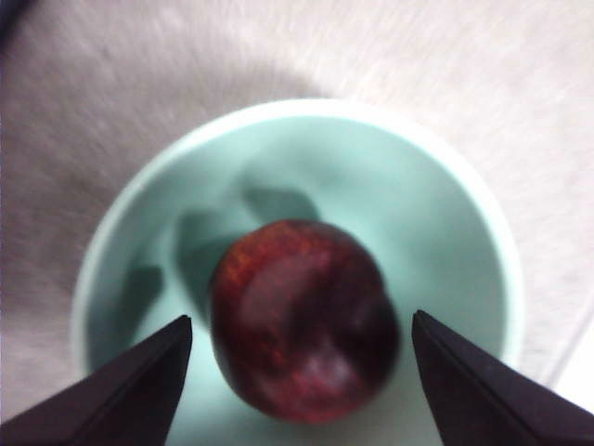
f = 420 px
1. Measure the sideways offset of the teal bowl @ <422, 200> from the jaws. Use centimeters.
right 3.7
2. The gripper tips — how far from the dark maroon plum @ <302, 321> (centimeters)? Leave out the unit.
1.3
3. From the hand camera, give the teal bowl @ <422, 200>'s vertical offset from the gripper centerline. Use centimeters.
up 3.0
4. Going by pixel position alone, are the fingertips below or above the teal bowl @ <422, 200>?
below
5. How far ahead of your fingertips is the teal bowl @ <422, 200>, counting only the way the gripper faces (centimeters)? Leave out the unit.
2.5
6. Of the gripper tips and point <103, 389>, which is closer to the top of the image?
the gripper tips
